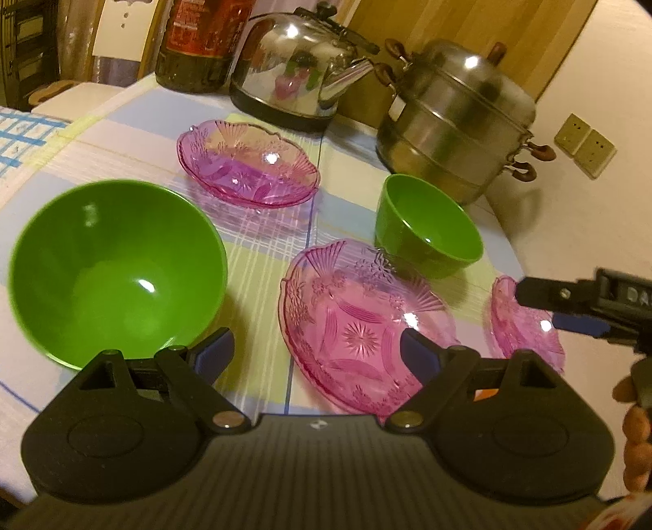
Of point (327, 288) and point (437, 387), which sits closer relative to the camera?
point (437, 387)

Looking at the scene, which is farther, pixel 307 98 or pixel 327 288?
pixel 307 98

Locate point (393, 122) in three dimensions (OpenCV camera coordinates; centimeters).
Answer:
(13.2, -24.6, 49.5)

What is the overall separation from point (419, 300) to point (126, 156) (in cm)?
38.6

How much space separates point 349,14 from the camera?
478 millimetres

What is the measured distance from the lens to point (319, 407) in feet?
0.717

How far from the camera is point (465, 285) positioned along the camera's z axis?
0.399m

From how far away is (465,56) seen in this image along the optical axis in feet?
1.198

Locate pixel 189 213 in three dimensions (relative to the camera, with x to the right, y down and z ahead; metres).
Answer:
(-0.093, -0.032, 0.201)

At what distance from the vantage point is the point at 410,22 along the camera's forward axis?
18.61 inches

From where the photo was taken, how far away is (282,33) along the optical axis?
398mm

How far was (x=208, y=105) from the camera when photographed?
18.00 inches

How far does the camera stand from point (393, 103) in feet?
1.622

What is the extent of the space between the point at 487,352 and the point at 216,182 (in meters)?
0.389

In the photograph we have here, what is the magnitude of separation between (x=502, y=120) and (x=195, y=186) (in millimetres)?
454

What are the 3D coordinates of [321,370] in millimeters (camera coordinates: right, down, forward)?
(2, 85, 221)

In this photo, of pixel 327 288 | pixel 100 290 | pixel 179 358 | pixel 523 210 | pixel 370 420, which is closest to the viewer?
pixel 370 420

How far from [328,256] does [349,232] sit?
0.285 ft

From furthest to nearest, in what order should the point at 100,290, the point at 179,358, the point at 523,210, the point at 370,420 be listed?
1. the point at 523,210
2. the point at 100,290
3. the point at 179,358
4. the point at 370,420

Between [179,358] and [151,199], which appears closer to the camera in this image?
[179,358]

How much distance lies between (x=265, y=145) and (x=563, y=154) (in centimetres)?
60.2

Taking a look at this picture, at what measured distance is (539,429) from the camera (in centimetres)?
4.6

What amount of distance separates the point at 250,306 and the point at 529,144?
559 millimetres
